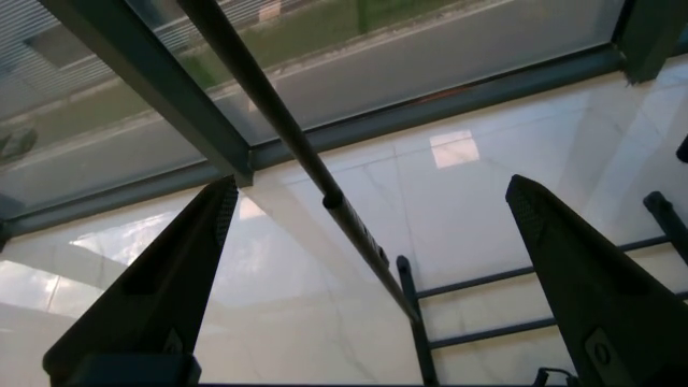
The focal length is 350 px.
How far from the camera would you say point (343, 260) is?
1.209 metres

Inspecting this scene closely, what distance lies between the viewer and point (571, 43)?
49.83 inches

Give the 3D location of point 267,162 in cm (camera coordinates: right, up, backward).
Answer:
(-30.9, 14.9, -150.5)

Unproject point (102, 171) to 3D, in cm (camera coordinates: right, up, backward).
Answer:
(-105.2, 11.8, -155.3)

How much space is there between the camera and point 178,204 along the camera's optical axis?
5.062 feet

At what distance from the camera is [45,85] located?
46.03 inches

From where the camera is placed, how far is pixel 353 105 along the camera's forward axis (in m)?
1.409

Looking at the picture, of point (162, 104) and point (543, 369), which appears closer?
point (543, 369)

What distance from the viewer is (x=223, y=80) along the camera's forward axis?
4.079 feet

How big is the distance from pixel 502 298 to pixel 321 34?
99.2cm

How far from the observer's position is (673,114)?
113.1 centimetres

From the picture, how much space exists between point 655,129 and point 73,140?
2097 millimetres

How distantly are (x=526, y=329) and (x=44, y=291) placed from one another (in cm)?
190.4

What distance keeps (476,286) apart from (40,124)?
5.397ft

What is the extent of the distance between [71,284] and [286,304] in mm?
1033

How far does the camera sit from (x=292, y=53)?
1186mm

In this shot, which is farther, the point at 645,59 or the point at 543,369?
the point at 645,59

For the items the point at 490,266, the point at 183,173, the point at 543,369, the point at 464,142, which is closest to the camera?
the point at 543,369

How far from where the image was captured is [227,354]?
3.834 ft

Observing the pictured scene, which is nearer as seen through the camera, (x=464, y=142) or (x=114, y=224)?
(x=464, y=142)

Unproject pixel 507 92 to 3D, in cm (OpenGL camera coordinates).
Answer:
(63.7, 39.7, -131.7)

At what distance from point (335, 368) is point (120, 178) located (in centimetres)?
128.6

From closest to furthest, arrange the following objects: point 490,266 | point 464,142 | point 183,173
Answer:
point 490,266 < point 464,142 < point 183,173
